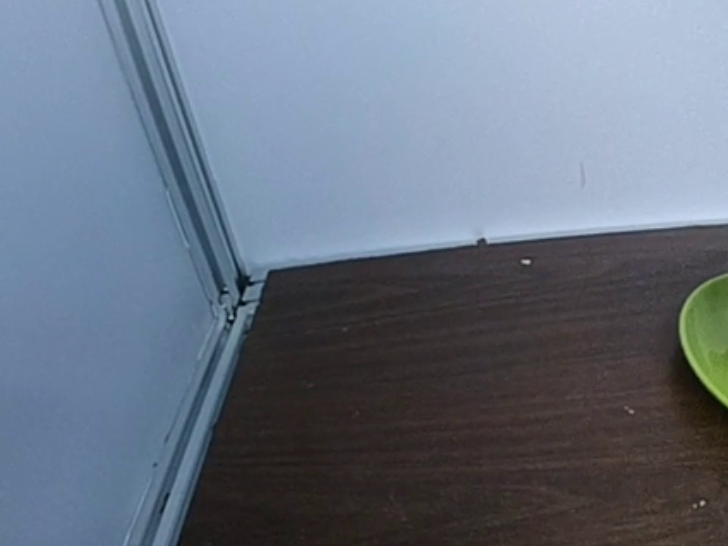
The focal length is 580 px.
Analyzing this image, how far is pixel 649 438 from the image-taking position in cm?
26.0

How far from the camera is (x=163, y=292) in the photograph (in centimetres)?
39.8

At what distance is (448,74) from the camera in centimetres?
41.2

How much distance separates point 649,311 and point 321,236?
0.890 feet

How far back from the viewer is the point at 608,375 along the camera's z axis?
0.995 ft

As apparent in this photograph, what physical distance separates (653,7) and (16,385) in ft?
1.560

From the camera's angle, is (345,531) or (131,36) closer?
(345,531)

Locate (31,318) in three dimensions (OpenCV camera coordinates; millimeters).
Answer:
(-166, 19, 255)

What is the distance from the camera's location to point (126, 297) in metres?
0.347

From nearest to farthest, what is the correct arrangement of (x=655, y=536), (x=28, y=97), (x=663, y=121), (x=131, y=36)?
(x=655, y=536), (x=28, y=97), (x=131, y=36), (x=663, y=121)

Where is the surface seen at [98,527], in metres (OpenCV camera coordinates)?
(-0.143, 0.136, 0.266)

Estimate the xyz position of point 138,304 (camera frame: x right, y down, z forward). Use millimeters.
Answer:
(-149, 19, 362)

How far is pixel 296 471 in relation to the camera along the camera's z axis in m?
0.283

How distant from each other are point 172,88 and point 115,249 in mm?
150

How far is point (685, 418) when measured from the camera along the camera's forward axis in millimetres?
266

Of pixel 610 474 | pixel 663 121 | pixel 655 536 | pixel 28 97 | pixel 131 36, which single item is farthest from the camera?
pixel 663 121

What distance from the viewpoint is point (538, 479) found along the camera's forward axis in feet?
0.833

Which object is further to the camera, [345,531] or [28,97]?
[28,97]

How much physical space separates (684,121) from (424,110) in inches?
8.31

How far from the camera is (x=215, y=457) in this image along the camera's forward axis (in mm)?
301

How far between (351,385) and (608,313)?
6.74 inches

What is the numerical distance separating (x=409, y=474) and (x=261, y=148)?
0.290m

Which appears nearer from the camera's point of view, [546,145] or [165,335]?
[165,335]
